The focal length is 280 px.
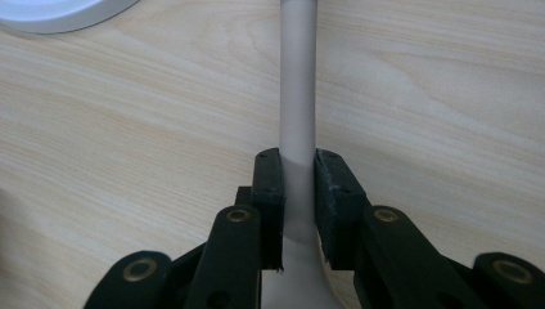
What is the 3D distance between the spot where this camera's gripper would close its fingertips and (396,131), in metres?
0.059

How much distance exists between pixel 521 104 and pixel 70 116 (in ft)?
0.796

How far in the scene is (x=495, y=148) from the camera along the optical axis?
0.126m

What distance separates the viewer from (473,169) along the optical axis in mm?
126

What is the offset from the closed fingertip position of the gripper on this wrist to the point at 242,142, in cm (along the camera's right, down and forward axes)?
(-2.5, -1.3, 3.6)

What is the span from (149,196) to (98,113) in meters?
0.062

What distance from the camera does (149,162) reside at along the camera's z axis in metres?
0.156

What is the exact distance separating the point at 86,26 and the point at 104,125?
2.70 inches

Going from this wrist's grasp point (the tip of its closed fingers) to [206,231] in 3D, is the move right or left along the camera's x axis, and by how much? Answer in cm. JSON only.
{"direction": "left", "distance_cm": 4.3}

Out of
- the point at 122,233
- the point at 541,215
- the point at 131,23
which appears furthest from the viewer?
the point at 131,23

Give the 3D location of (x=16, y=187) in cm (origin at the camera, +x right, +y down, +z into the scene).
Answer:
(-15.7, 2.0, 17.0)

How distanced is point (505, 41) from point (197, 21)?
0.527 feet

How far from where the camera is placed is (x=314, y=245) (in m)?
0.090

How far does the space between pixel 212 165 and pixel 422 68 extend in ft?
0.383

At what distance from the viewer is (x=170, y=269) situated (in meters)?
0.058

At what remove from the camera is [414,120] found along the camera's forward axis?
13.4cm

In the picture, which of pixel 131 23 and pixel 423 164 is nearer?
pixel 423 164

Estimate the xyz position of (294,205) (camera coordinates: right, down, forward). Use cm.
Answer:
(0.8, 1.7, 9.2)

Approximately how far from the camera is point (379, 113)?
0.138 metres

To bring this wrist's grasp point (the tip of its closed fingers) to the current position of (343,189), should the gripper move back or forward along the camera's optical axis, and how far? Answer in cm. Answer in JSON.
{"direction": "back", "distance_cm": 3.9}

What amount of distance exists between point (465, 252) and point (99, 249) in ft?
0.603

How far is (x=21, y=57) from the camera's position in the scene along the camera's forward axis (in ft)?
0.609

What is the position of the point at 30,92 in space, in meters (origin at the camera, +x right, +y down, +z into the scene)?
(-0.157, -0.040, 0.180)

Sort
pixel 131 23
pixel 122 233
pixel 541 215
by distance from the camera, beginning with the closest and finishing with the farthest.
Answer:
pixel 541 215
pixel 122 233
pixel 131 23

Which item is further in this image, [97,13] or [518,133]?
[97,13]

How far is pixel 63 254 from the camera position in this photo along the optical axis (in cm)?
15.7
